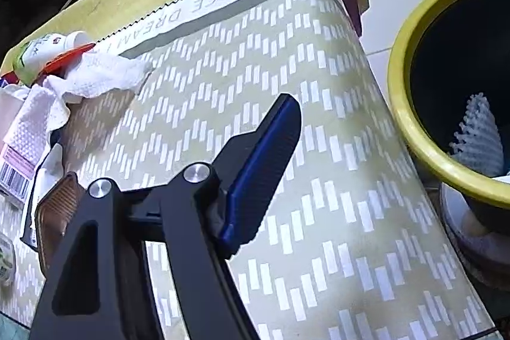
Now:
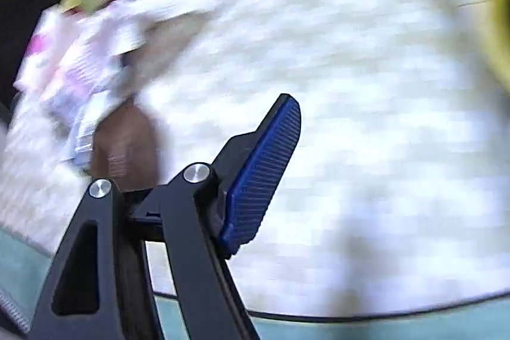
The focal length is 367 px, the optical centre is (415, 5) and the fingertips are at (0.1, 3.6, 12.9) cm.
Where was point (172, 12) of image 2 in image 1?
[99, 89]
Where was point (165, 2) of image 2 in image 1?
[92, 77]
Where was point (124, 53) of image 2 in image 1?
[56, 130]
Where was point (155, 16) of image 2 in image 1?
[84, 93]
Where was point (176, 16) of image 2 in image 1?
[102, 93]
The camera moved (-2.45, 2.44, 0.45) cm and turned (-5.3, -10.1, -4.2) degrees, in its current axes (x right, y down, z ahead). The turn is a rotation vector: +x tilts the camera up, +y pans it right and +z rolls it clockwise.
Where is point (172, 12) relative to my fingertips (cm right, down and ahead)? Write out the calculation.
Same point in image 1: (99, 89)
Lens distortion: too large to triangulate
Depth ≈ 25.1 cm
Right of the camera ≈ -19.8 cm
Down from the camera ≈ 0.6 cm
Offset = (right, down, depth) - fingertips = (-19.8, 0.6, 25.1) - (0.1, 3.6, 12.9) = (-19.9, -3.0, 12.2) cm
Would the fingertips close on that exact spot? no
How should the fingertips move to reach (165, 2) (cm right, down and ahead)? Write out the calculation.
Same point in image 1: (92, 77)
Lens distortion: too large to triangulate
Depth ≈ 25.1 cm
Right of the camera ≈ -20.6 cm
Down from the camera ≈ -0.3 cm
Offset = (right, down, depth) - fingertips = (-20.6, -0.3, 25.1) - (0.1, 3.6, 12.9) = (-20.7, -3.9, 12.2) cm
Would the fingertips close on that exact spot? no
